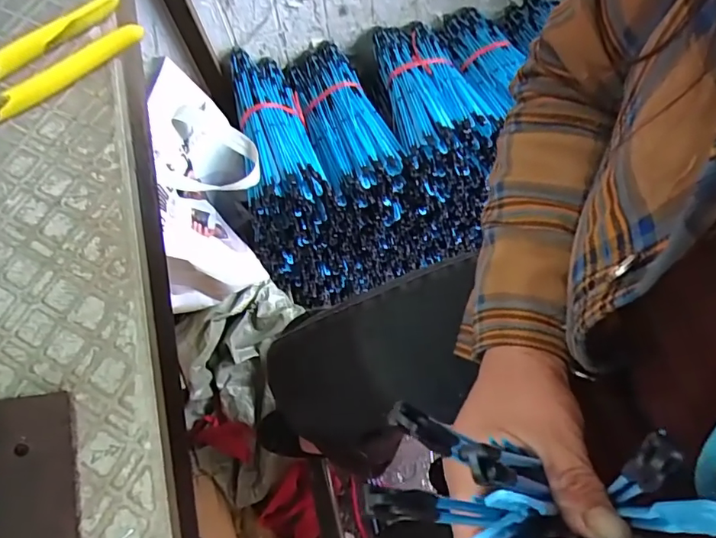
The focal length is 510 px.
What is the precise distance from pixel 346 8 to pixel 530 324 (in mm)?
712

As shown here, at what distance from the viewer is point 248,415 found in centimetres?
89.3

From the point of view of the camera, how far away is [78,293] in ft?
0.874

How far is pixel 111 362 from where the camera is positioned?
251mm

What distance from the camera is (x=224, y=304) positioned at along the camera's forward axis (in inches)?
32.80

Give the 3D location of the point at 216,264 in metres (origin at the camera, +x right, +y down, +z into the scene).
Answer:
(-0.206, -0.006, 0.736)

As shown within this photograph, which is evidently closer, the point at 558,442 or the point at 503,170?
the point at 558,442

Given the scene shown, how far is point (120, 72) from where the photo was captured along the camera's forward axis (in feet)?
1.072

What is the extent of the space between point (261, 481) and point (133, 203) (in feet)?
2.397

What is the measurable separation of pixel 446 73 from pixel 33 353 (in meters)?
0.679

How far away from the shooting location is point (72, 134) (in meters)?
0.306

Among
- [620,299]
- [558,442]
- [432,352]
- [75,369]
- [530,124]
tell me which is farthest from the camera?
[432,352]

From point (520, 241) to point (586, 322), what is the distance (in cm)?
10.5

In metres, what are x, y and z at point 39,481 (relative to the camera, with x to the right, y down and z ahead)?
(-0.139, 0.093, 0.221)

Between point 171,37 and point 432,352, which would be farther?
point 171,37

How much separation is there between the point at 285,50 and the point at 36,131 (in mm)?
622

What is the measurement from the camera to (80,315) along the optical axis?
0.858 feet

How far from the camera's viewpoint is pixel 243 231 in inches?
34.72

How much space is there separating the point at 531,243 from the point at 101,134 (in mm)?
262

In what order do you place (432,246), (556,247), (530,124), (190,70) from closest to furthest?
(556,247)
(530,124)
(190,70)
(432,246)

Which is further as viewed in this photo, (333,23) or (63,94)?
(333,23)

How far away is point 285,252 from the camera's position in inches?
33.04

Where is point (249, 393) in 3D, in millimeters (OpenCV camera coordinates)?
(-193, 222, 898)
